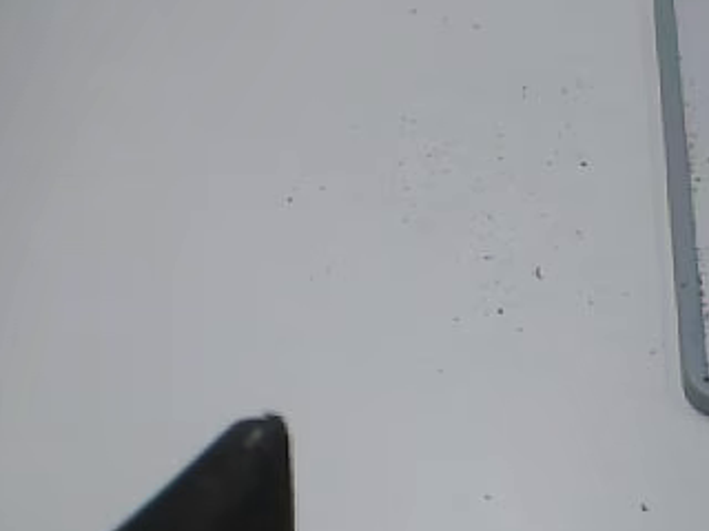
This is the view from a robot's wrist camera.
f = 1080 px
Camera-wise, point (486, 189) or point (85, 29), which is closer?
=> point (486, 189)
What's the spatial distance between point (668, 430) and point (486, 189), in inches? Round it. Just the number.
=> 5
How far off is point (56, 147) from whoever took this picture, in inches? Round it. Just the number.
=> 19
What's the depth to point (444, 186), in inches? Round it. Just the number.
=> 17
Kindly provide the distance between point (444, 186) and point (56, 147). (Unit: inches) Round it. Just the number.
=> 7
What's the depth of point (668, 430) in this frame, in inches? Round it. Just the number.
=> 14
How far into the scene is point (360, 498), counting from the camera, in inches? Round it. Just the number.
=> 14
